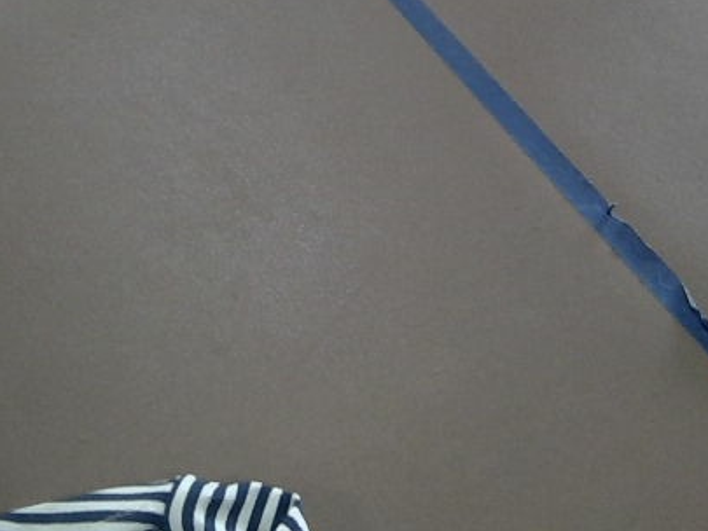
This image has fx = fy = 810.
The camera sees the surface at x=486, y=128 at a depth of 28.6 cm.
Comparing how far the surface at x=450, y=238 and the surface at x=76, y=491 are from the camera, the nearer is the surface at x=76, y=491.
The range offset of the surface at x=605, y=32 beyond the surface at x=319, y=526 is 8.4 cm.
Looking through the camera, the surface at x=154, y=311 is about 25.2 cm away.
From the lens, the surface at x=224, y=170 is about 27.7 cm away.
